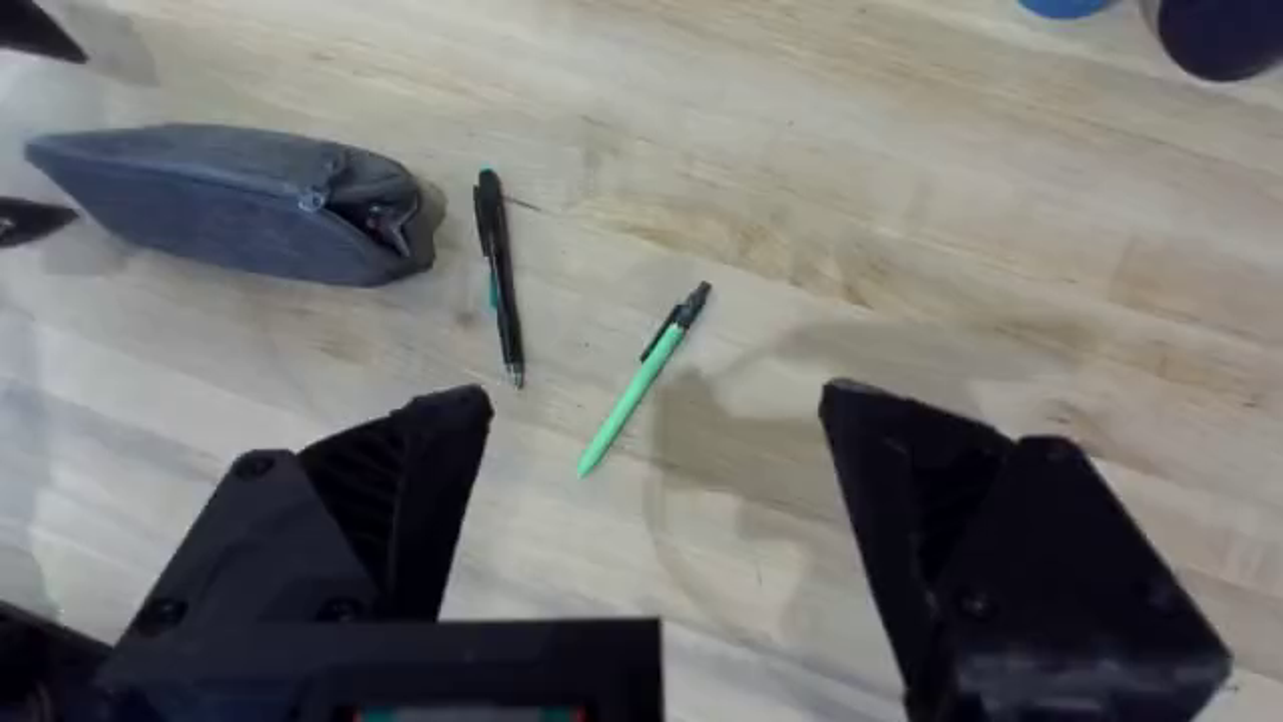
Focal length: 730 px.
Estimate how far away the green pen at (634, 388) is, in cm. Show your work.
Actual size ≈ 14.5 cm
Edge pixels: (577, 474), (704, 284)
Size in pixels = √((704 − 577)² + (474 − 284)²) = 229 px
Distance = focal length × actual size / size in pixels = 730 × 14.5 / 229 = 46.2 cm
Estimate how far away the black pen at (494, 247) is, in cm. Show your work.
Actual size ≈ 13.9 cm
Edge pixels: (484, 171), (514, 384)
Size in pixels = √((514 − 484)² + (384 − 171)²) = 215 px
Distance = focal length × actual size / size in pixels = 730 × 13.9 / 215 = 47.2 cm
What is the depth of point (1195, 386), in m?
0.428
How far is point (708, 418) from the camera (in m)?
0.462
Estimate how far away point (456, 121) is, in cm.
48.8
